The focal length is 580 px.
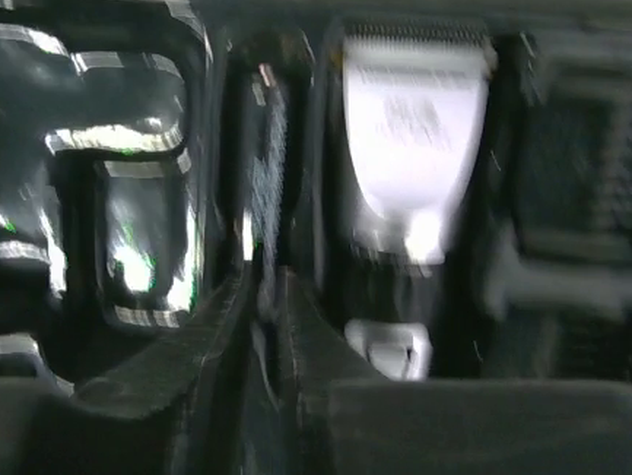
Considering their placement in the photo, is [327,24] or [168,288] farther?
[168,288]

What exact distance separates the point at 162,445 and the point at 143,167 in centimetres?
12.7

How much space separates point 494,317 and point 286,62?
92 mm

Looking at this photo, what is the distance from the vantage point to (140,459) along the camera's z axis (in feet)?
0.201

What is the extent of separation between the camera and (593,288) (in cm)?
16.2

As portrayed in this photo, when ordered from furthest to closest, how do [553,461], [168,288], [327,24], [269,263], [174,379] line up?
[168,288] > [269,263] > [327,24] > [174,379] > [553,461]

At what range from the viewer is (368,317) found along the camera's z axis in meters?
0.165

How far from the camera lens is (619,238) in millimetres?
159

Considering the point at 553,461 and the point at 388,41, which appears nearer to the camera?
the point at 553,461

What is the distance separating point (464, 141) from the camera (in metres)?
0.156

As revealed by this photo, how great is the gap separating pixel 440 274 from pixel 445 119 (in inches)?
1.67

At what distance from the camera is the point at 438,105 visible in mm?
155

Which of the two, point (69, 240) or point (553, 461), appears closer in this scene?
point (553, 461)

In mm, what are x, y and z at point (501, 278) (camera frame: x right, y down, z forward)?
(51, 11, 161)

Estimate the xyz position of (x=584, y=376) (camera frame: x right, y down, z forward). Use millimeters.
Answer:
(79, 41, 174)

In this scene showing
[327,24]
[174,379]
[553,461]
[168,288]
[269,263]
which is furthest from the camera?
[168,288]

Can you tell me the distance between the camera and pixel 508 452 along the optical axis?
3.3 cm

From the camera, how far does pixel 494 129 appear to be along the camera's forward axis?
0.508ft

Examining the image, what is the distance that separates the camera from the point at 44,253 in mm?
192

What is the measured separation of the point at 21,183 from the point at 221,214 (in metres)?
0.081

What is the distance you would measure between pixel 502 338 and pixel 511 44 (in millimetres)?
82

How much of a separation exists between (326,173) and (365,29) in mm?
38

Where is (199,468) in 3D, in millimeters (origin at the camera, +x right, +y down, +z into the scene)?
(-20, 40, 99)
